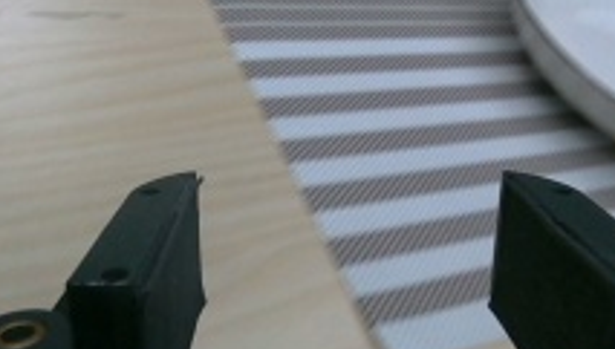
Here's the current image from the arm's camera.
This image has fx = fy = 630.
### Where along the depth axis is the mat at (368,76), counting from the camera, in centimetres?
approximately 27.7cm

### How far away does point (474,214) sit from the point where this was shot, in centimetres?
approximately 23.9cm

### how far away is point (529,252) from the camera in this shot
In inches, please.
approximately 3.6in

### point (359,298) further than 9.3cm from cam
yes

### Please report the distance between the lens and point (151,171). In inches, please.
approximately 8.2in

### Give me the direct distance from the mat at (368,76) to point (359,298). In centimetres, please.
approximately 11.5cm

